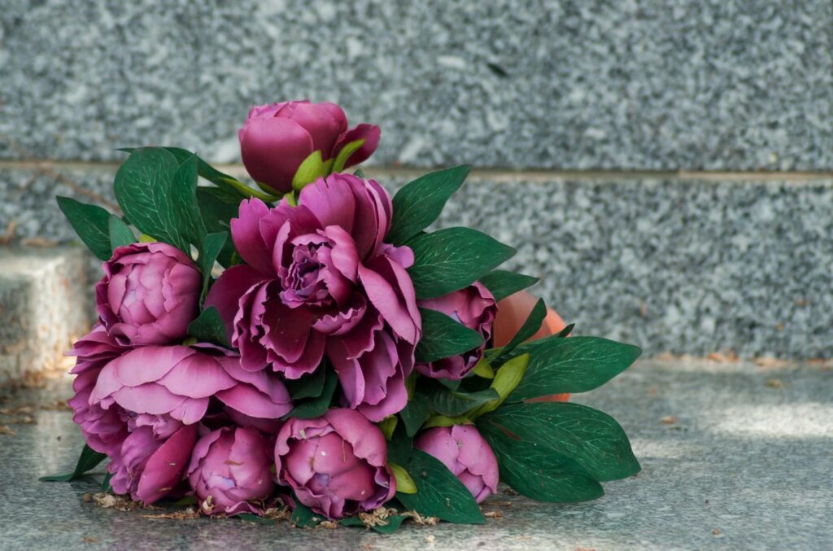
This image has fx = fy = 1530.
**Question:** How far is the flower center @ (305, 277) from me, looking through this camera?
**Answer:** 833 mm.

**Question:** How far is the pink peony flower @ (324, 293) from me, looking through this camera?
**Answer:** 832 mm.

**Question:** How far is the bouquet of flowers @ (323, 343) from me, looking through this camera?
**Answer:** 845 mm.

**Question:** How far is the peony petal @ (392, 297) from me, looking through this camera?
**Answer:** 832 mm.

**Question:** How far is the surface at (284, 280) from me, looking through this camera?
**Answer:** 833 mm.

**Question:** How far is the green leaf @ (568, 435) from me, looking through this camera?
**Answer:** 898 mm.

